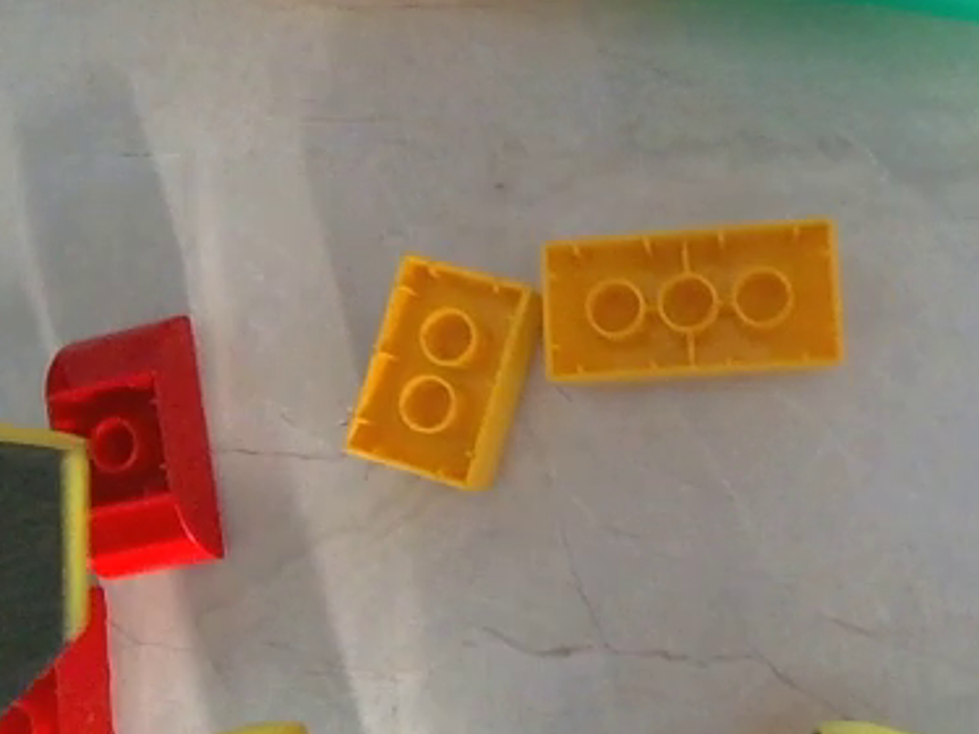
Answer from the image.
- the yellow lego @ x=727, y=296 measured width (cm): 3
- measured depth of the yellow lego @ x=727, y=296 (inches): 9
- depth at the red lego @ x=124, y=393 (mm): 251
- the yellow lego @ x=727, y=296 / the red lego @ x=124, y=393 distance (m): 0.15
